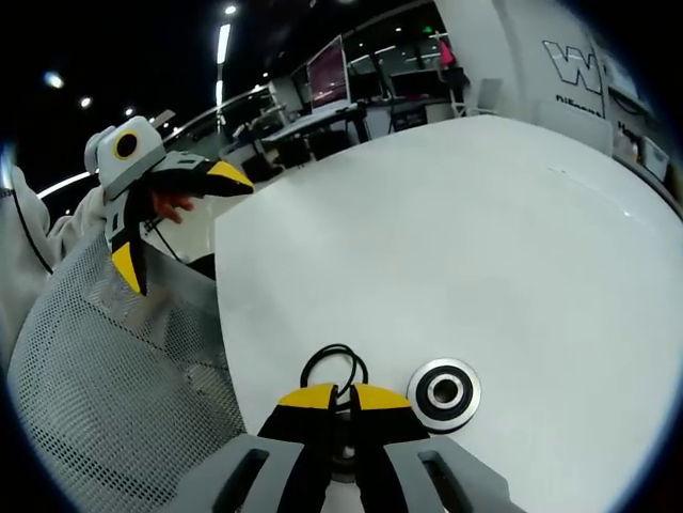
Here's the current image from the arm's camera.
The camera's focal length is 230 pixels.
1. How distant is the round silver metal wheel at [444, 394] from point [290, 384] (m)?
Roughly 0.103 m in a straight line.
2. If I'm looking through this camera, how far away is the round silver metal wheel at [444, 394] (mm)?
97 mm, roughly.
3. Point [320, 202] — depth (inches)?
13.2 in, roughly.
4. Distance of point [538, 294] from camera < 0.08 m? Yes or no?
no
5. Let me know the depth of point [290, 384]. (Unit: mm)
Its depth is about 143 mm.
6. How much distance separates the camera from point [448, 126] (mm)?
Depth: 558 mm.
